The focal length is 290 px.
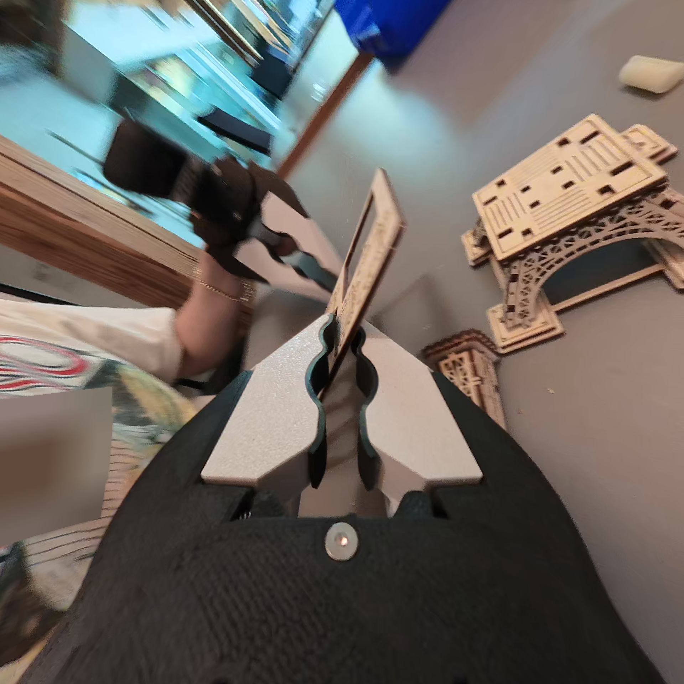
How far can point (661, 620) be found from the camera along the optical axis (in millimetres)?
75

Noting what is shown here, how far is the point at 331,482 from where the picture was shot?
0.585 feet

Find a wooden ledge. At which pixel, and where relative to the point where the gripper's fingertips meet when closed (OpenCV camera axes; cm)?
[92,229], offset (-61.1, -26.1, 55.1)

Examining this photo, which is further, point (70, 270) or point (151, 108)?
point (151, 108)

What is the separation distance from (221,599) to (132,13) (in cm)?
699.3

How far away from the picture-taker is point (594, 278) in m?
0.12

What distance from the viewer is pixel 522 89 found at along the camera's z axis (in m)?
0.20

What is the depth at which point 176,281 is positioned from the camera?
2.722 feet

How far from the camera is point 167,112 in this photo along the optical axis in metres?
4.32

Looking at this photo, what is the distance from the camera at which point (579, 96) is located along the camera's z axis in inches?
6.34

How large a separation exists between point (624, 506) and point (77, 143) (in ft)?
16.79

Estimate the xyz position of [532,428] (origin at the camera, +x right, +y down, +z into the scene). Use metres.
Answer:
(0.076, 0.034, 0.114)

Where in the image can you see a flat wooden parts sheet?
[370,259]

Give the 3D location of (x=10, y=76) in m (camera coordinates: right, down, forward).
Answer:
(-3.659, -2.925, 3.164)

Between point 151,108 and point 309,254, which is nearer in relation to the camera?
point 309,254

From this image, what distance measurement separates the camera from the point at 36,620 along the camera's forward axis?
0.664 feet

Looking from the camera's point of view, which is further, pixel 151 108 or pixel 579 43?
pixel 151 108

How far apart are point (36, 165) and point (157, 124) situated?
188.06 inches

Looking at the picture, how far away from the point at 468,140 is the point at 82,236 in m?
0.89
